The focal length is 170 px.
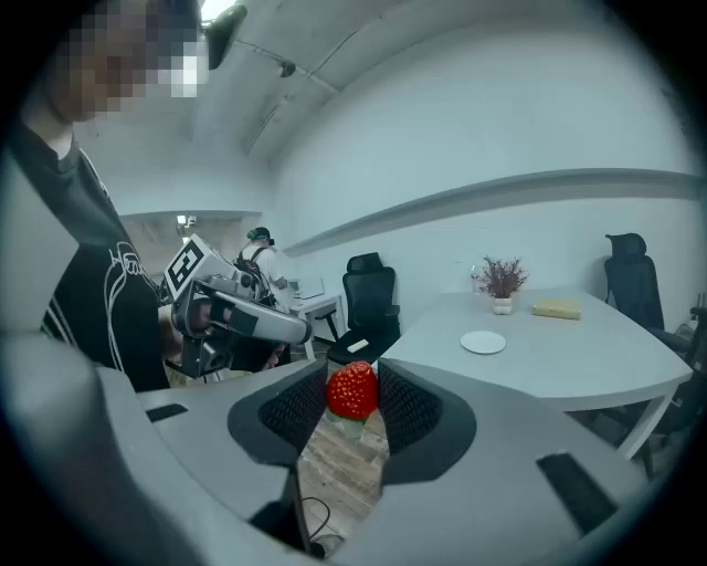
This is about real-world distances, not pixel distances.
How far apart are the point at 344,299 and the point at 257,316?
186.4 centimetres

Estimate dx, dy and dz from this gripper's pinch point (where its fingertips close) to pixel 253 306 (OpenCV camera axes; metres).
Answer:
(-0.091, -0.026, 0.044)

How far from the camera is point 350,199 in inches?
59.27

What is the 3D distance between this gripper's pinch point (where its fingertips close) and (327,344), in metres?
2.477

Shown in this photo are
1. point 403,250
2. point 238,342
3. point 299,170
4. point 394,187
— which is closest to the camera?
point 238,342

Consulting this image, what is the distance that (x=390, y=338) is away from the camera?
1.315 metres

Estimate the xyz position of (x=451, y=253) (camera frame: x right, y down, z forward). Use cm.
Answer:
(75.8, -19.9, 116.9)

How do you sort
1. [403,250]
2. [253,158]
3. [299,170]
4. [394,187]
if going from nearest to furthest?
[394,187] < [403,250] < [299,170] < [253,158]

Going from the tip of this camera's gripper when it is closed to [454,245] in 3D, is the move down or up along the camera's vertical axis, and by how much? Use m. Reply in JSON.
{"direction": "up", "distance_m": 0.309}

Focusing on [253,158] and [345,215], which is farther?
[253,158]

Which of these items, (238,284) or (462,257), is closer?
(238,284)

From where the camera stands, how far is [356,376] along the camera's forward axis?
10.0cm

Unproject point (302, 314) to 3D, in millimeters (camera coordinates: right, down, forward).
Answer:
(-509, 351, 1622)

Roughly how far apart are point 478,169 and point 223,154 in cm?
318.9

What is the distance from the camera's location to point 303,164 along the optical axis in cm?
186.3

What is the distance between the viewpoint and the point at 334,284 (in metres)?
2.060

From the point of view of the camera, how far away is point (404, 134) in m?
1.061

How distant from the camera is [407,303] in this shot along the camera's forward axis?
4.842ft

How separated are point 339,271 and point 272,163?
7.519 feet

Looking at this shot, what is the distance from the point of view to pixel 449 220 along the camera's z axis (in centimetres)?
113.5

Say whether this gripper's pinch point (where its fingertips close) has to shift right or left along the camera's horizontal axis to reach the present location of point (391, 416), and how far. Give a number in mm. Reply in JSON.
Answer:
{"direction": "right", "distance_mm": 30}

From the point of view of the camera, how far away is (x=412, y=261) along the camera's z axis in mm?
1381

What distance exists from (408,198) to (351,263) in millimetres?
786

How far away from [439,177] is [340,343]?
1.512 meters

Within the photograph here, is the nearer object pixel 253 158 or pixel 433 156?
pixel 433 156

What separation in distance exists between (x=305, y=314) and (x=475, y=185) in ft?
6.053

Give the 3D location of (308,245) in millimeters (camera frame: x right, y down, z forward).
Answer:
(-607, -465, 2243)
